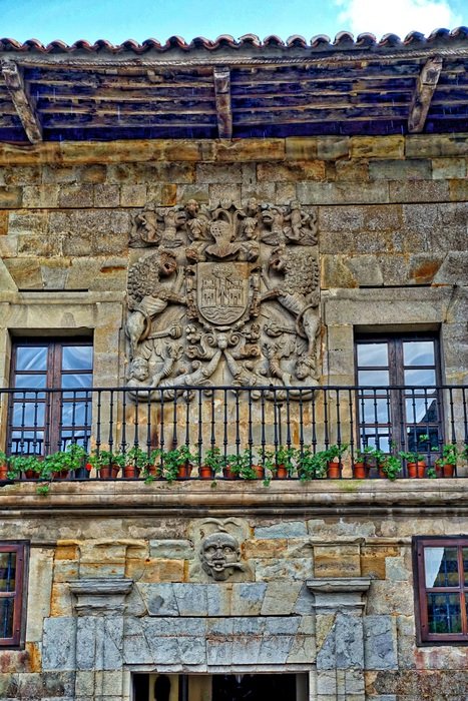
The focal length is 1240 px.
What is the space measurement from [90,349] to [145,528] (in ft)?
6.64

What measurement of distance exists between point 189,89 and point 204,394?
2659mm

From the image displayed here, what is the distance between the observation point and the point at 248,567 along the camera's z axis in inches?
390

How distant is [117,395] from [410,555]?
290 centimetres

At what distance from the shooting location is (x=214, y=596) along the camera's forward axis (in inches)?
389

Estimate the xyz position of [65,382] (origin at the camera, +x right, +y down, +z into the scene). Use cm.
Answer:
(-152, 28, 1117)

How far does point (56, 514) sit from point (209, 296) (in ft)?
7.88

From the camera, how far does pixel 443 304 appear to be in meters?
11.0

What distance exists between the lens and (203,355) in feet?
35.6

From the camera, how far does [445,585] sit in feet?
32.4

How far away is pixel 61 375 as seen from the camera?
11195 millimetres

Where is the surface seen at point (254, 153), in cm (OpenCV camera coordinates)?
(19, -183, 1150)

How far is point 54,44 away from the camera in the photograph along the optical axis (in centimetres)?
1022

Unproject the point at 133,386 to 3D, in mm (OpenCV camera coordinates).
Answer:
(-872, 310, 10781)

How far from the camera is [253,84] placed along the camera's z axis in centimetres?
1069

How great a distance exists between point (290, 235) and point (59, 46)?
264cm

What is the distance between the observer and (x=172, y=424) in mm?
10750

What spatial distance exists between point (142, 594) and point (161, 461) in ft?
3.62
